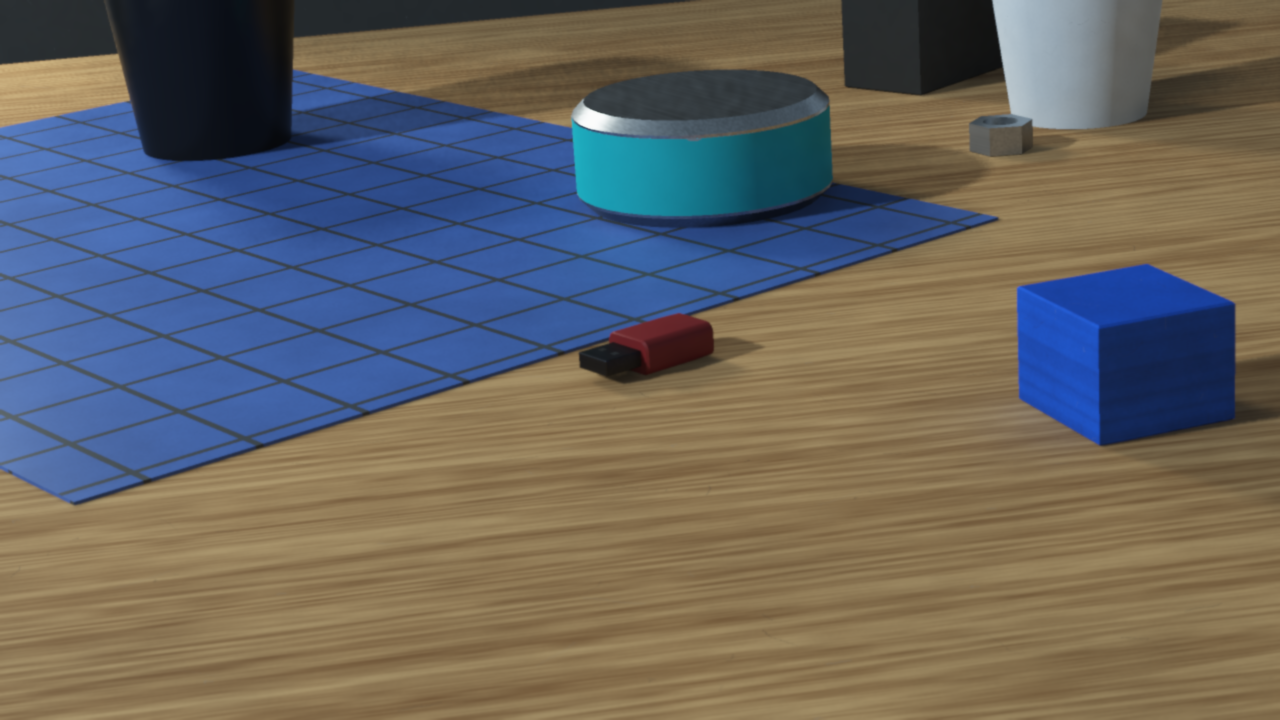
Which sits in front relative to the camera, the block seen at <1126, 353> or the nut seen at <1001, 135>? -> block
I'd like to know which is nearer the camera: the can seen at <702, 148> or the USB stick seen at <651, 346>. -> USB stick
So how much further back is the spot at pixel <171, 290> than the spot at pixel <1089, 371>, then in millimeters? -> 182
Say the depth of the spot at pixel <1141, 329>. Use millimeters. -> 615
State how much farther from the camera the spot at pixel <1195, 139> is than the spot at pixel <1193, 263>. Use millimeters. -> 144
